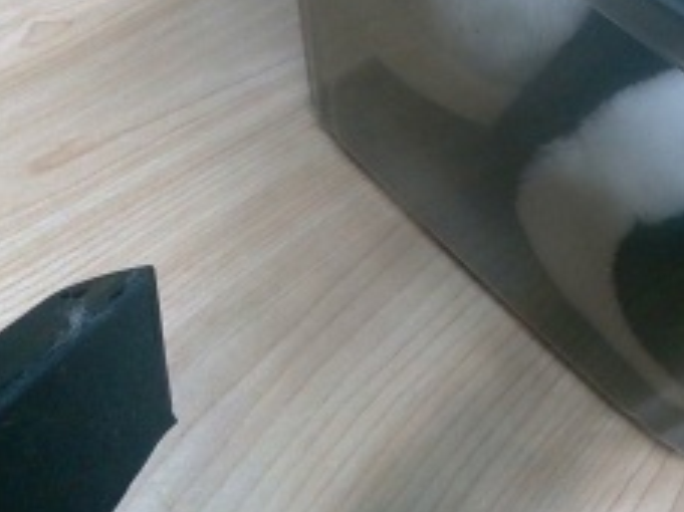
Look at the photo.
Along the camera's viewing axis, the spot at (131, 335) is 9 cm out.
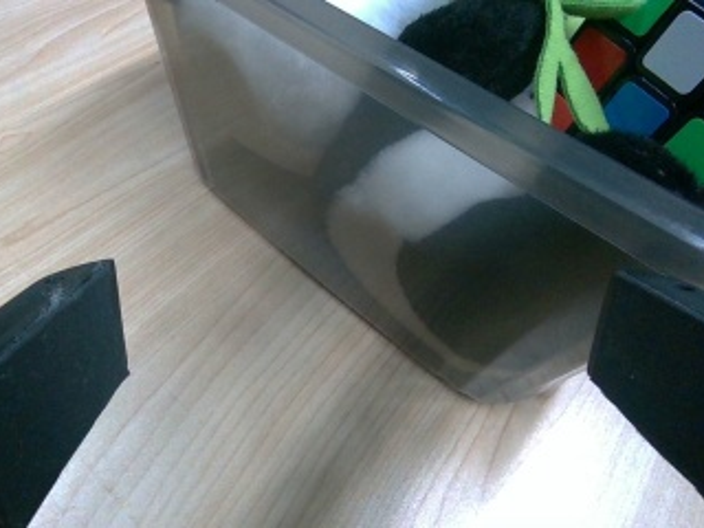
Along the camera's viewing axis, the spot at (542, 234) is 11 cm out.
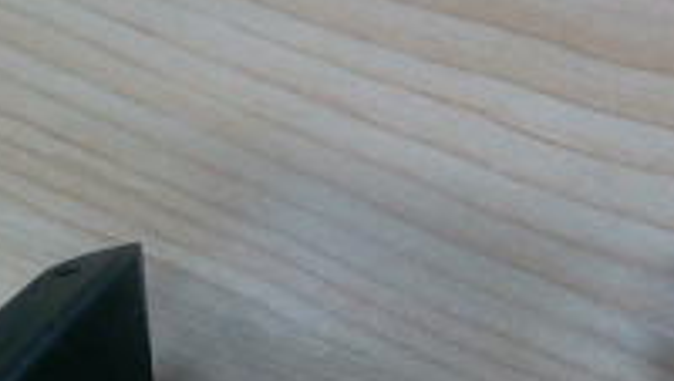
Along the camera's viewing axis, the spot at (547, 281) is 11 cm out.
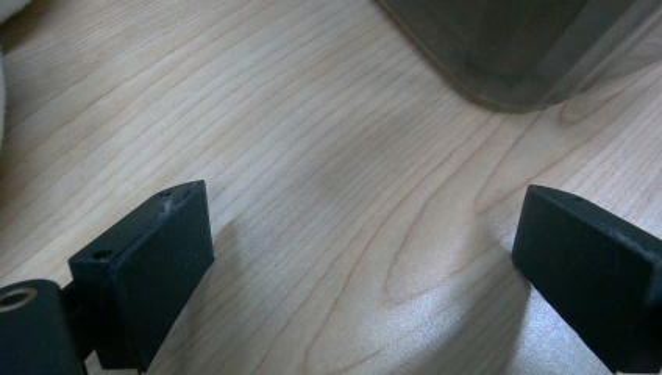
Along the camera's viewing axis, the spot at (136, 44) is 13 cm out.
